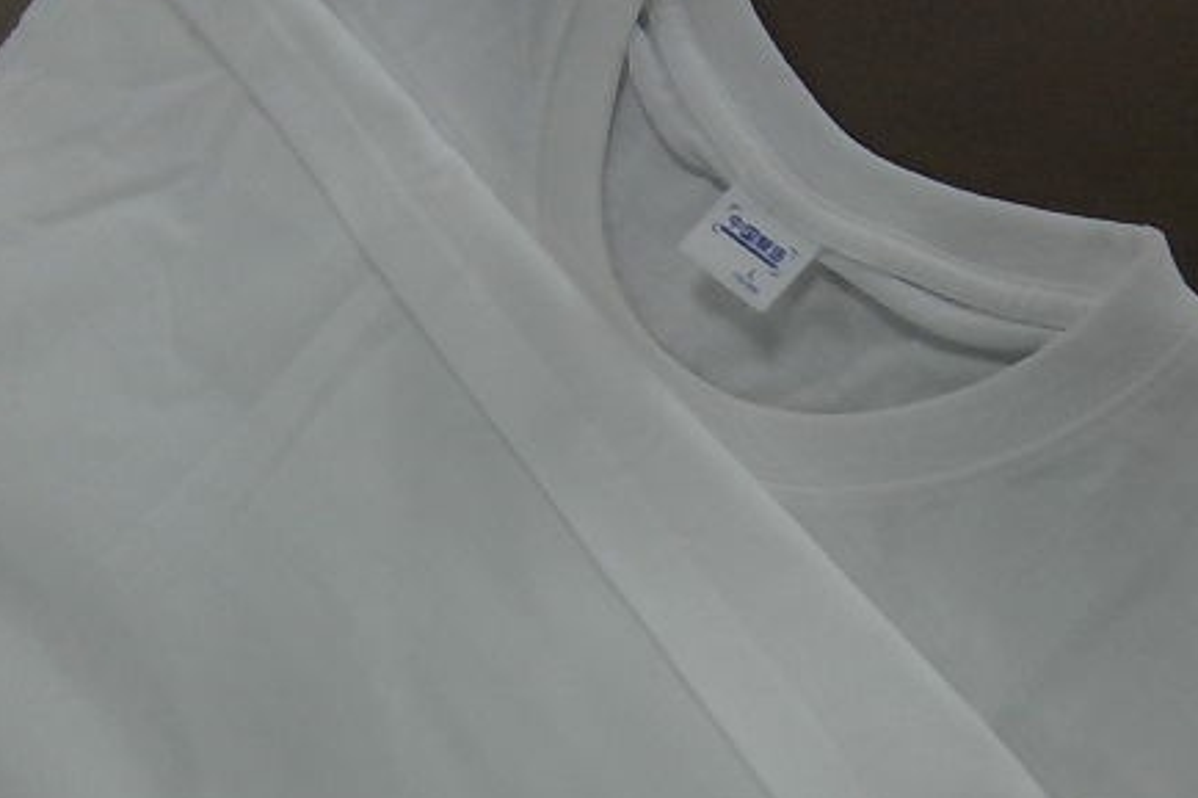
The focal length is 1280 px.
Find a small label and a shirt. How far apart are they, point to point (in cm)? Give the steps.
Small label: at (741, 244), depth: about 32.7 cm
Shirt: at (575, 697), depth: about 32.2 cm
Offset across the image: about 12.3 cm
Depth offset = 32.7 - 32.2 = 0.5 cm
Straight-line distance = sqrt(offset across the image^2 + depth offset^2) = sqrt(12.3^2 + 0.5^2) = 12.3 cm
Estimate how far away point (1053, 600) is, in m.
0.30
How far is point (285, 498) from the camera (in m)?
0.35
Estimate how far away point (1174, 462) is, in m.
0.30
